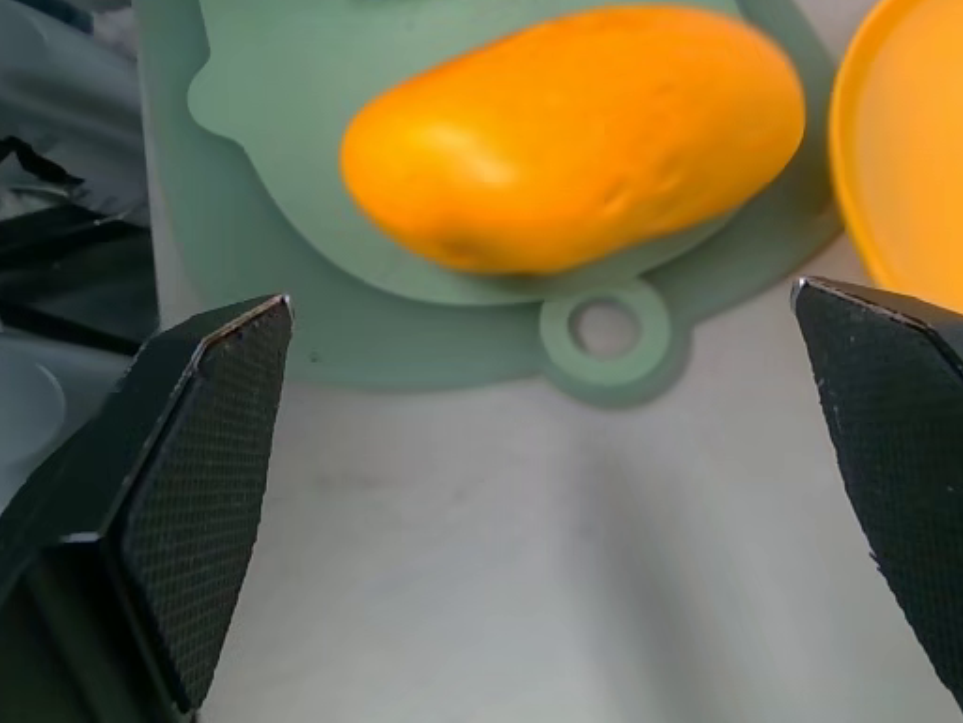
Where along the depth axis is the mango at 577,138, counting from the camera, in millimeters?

156 millimeters

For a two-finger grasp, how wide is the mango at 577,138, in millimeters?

57 millimeters

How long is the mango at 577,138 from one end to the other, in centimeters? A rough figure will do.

11 centimeters

